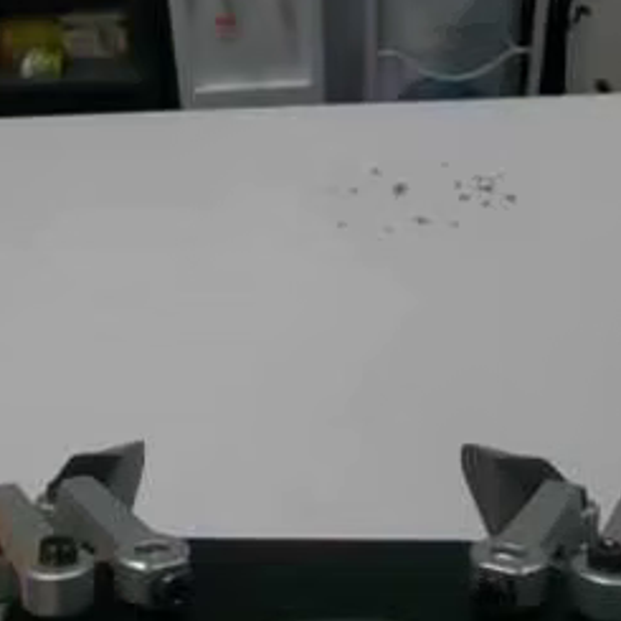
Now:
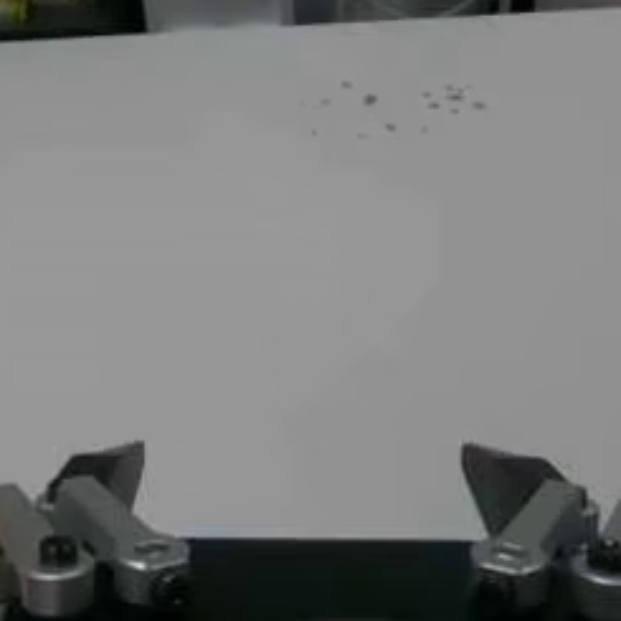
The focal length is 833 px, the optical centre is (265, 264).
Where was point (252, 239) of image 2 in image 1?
[279, 341]
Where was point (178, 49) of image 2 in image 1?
[213, 128]
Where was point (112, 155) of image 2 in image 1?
[141, 243]
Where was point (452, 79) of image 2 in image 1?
[483, 168]
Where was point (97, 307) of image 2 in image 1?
[121, 413]
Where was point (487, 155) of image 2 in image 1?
[520, 253]
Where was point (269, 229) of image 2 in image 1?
[297, 330]
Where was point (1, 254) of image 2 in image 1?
[27, 350]
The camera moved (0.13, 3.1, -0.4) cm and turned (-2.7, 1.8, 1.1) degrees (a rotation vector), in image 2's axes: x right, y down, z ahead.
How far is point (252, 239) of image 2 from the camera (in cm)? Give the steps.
Same point in image 1: (279, 341)
Lens distortion: small
With the camera's turn undone = (279, 341) rotated by (2.7, -1.8, -1.1) degrees = (254, 302)
Disparity in y = 302 − 239 = 63 px
Pixels from centre = 302 − 264 = 38 px
Depth = (focal length × move down − pixels from centre × move ahead) ÷ disparity = (833 × 3.1 − 38 × (-0.4)) ÷ 63 = (2582.3 − (-15.2)) ÷ 63 = 2597.5 ÷ 63 = 41.2 cm
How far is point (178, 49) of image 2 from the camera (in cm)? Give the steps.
Same point in image 1: (213, 128)
Lens distortion: small
With the camera's turn undone = (213, 128) rotated by (2.7, -1.8, -1.1) degrees = (183, 88)
Disparity in y = 88 − 49 = 39 px
Pixels from centre = 88 − 264 = -176 px
Depth = (focal length × move down − pixels from centre × move ahead) ÷ disparity = (833 × 3.1 − (-176) × (-0.4)) ÷ 39 = (2582.3 − 70.4) ÷ 39 = 2511.9 ÷ 39 = 64.4 cm
